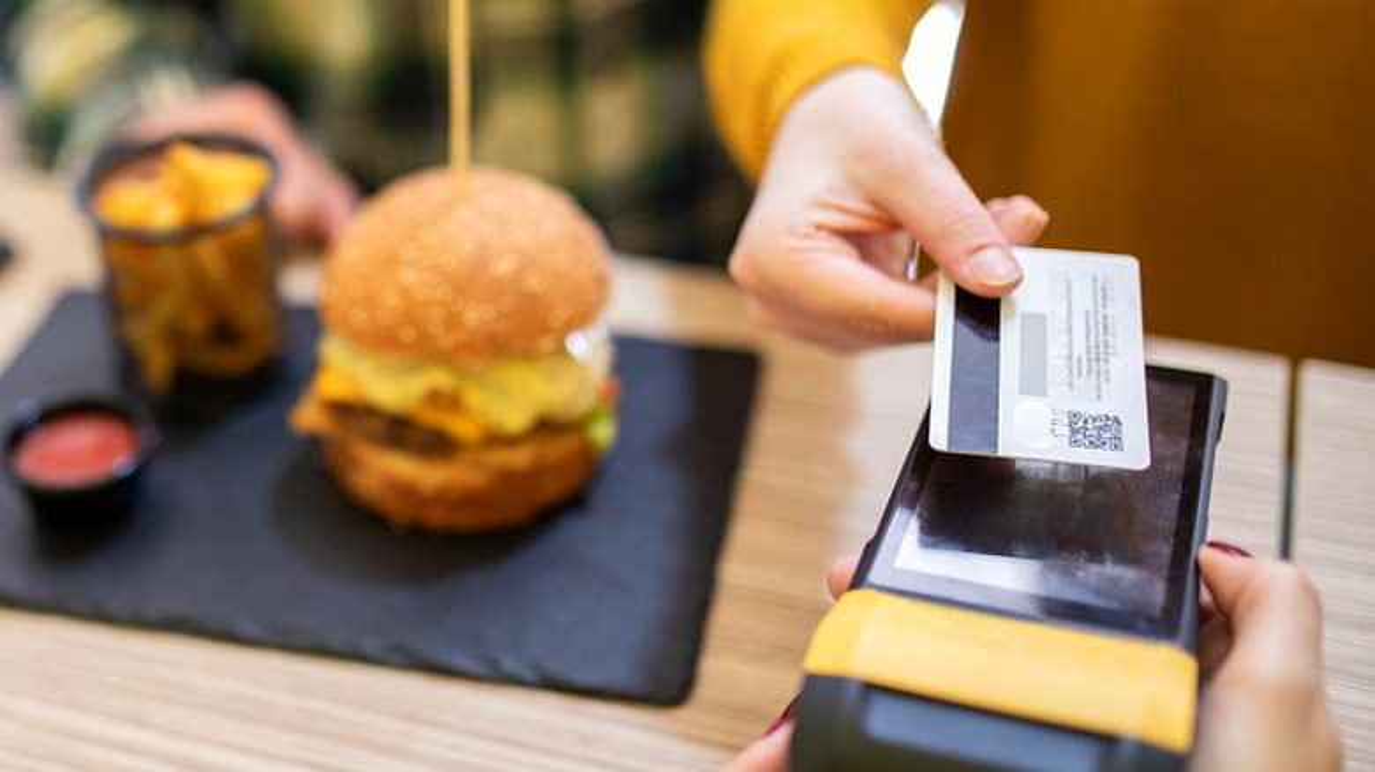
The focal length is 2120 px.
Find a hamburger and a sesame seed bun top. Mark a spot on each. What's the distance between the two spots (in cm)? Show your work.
Hamburger: pixel (462, 353), depth ≈ 75.4 cm
Sesame seed bun top: pixel (464, 268), depth ≈ 75.1 cm
Difference in the image plane ≈ 3.0 cm
Depth difference = 75.4 − 75.1 = 0.3 cm
Distance = √(difference in the image plane² + depth difference²) = √(3.0² + 0.3²) = 3.0 cm
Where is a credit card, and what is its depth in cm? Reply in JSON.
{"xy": [1046, 363], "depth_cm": 52.6}
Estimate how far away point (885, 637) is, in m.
0.475
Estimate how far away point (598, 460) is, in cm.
78.9
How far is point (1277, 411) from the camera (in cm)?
70.5
